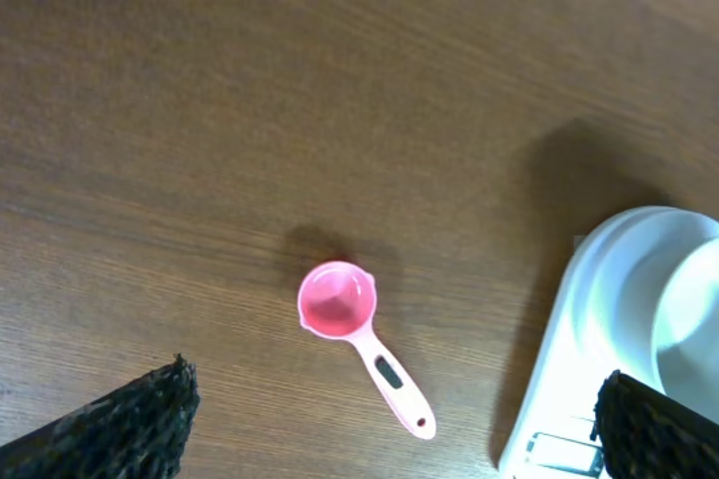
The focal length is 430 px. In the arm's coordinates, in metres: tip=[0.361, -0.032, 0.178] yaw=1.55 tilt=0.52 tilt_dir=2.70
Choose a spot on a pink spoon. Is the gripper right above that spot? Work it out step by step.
Pink spoon: pixel (337, 298)
Spot straight below the gripper: (335, 297)
Error right in the image ≈ 0.001 m
Error up in the image ≈ 0.000 m
Image right, in the arm's axes = (cos(yaw), sin(yaw)) = (cos(1.55), sin(1.55)) = (0.021, 1.000)
Image up, in the arm's axes = (-sin(yaw), cos(yaw)) = (-1.000, 0.021)
Move = error right * image right + error up * image up = 0.001 * (0.021, 1.000) + 0.000 * (-1.000, 0.021) = (0.000, 0.001) m
Target = tip + move = (0.361, -0.032) + (0.000, 0.001) = (0.361, -0.031) m
Distance to move = sqrt(0.000^2 + 0.001^2) = 0.001 m
Lined up (within 0.02 m)? 0.001 < 0.02, so yes
